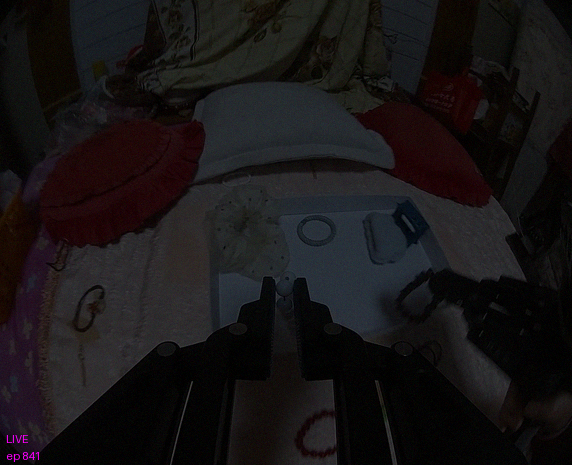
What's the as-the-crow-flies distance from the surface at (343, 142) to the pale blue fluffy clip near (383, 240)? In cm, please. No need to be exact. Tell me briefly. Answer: Around 20cm.
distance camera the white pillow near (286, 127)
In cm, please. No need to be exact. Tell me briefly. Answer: Somewhere near 38cm.
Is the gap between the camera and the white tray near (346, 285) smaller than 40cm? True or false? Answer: true
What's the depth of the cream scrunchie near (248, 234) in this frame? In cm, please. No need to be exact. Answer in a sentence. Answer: I'd estimate 29cm.
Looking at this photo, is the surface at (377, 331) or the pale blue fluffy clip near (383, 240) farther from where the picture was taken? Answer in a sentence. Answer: The pale blue fluffy clip near (383, 240) is deeper.
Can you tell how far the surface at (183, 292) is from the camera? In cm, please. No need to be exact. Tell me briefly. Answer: Roughly 27cm from the viewpoint.
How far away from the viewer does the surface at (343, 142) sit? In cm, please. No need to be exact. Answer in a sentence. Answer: It's roughly 40cm from the lens.
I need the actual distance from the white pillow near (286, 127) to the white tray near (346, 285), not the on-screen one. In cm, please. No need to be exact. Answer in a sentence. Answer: I'd say 28cm.
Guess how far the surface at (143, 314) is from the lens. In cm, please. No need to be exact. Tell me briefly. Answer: About 24cm from the camera.
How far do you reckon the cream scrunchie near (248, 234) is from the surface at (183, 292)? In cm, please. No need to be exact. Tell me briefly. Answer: 11cm
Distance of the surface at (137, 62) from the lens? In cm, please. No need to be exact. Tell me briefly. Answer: Depth: 56cm.
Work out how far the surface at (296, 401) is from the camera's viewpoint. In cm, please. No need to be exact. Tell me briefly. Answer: Depth: 20cm.
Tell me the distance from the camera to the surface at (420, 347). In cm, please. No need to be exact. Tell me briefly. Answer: 24cm or so.
